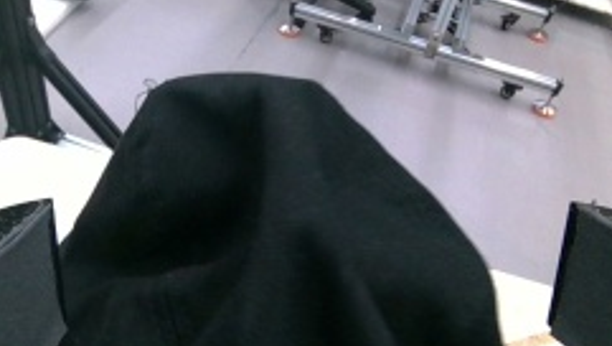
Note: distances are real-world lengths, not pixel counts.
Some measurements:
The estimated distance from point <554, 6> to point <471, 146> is 1.17 m.
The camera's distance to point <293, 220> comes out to 0.12 m.
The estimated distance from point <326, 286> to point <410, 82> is 1.83 m.
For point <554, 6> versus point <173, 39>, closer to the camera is point <173, 39>.
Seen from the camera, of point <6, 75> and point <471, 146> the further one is point <471, 146>.
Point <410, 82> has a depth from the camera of 1.89 m.
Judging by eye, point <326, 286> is 0.12 m from the camera.
